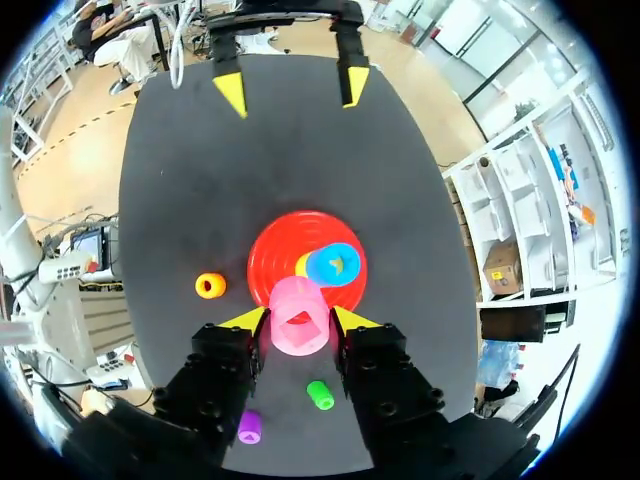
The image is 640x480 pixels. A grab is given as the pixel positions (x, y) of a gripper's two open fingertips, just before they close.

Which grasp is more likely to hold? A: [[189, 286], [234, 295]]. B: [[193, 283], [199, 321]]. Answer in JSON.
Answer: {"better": "A", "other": "slips"}

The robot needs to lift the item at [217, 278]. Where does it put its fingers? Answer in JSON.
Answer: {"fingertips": [[210, 266], [215, 304]]}

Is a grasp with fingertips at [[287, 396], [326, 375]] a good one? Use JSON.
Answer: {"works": false, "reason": "slips"}

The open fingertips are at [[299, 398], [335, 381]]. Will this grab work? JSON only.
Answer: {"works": true}

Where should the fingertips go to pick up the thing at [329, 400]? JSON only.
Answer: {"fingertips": [[305, 401], [334, 386]]}

